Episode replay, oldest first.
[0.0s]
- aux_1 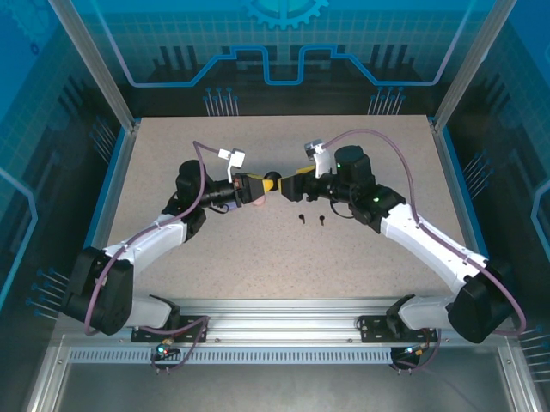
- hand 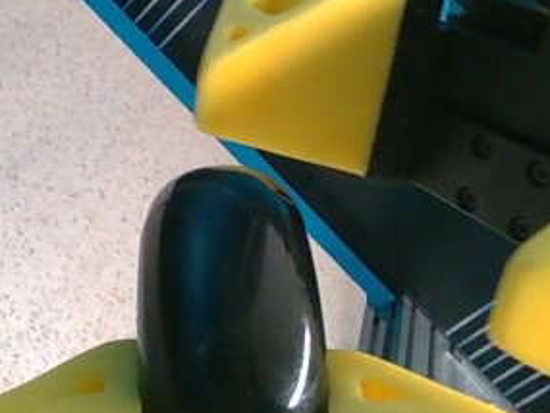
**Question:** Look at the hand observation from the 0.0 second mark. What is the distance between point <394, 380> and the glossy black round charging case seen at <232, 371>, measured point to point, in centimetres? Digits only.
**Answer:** 2.0

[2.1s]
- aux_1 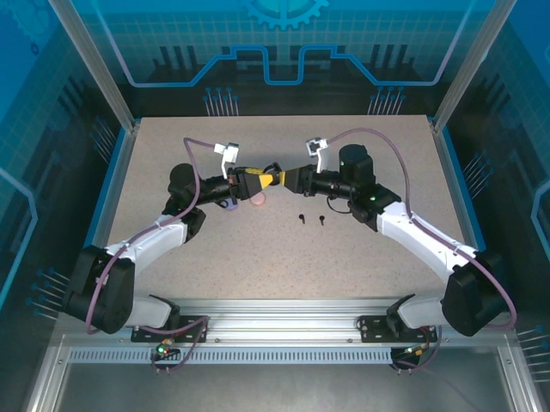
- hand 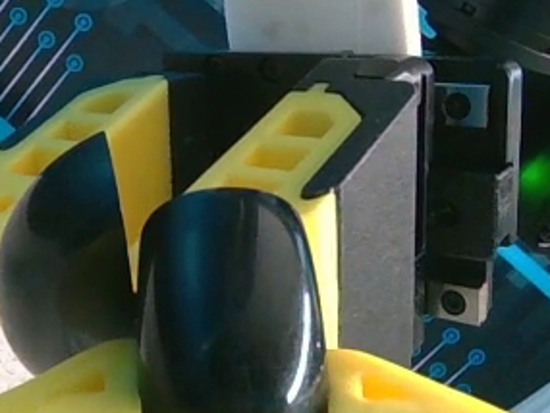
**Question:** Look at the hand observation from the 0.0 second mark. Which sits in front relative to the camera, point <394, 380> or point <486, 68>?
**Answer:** point <394, 380>

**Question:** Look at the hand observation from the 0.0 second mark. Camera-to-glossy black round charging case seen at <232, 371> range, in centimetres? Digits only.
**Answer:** 7.3

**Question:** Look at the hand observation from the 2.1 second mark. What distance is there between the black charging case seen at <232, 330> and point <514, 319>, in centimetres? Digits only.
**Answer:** 79.2

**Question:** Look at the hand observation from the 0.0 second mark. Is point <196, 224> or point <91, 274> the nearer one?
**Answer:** point <196, 224>

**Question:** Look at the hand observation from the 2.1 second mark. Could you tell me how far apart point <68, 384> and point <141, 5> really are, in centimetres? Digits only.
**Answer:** 68.0

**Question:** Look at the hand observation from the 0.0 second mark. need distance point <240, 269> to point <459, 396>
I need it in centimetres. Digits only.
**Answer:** 2.6

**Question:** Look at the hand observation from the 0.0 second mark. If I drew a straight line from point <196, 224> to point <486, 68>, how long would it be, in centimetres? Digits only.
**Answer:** 12.4

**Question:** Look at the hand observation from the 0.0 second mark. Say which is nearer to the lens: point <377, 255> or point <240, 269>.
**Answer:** point <240, 269>

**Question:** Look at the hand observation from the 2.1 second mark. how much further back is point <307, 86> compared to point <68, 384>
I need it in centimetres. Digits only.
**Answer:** 7.3

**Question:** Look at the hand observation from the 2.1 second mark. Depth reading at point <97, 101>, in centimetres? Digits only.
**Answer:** 16.4

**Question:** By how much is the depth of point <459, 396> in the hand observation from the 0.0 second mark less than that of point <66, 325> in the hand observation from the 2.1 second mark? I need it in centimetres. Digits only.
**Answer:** 2.9

